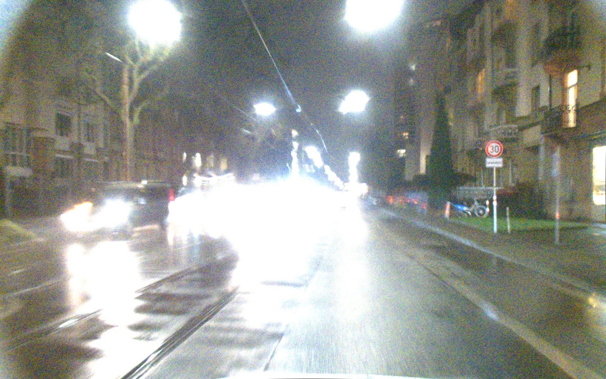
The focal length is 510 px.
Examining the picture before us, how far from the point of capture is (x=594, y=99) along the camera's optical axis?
75.1 feet

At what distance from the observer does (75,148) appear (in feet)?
128

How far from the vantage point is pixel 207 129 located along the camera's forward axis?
123 ft

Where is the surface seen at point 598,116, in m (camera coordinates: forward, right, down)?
(22.53, 12.83, -2.95)

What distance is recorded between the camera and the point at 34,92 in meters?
33.9

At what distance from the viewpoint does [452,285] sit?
9.06 metres

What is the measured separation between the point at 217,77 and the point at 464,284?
29.3 metres

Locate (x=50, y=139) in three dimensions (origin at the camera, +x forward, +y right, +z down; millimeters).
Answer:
(35523, -17932, -3130)

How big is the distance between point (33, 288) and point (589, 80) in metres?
23.8

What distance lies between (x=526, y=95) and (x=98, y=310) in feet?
101

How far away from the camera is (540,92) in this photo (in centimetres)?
2871

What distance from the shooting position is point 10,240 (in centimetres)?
1624

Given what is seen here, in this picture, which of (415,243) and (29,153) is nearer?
(415,243)

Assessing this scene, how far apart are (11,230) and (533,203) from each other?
80.5 feet

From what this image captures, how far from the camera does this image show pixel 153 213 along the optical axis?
18311 millimetres

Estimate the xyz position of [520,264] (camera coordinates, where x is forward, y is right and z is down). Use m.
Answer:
(12.44, 5.19, 1.81)

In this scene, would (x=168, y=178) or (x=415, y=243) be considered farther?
(x=168, y=178)

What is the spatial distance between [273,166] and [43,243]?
186ft

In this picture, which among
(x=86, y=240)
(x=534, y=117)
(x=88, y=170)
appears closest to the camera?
(x=86, y=240)

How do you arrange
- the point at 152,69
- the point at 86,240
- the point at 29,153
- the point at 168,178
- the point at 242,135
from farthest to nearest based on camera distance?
the point at 168,178
the point at 242,135
the point at 29,153
the point at 152,69
the point at 86,240

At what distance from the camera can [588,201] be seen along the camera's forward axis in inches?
922

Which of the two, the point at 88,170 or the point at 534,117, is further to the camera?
the point at 88,170

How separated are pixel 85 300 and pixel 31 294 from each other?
42.6 inches
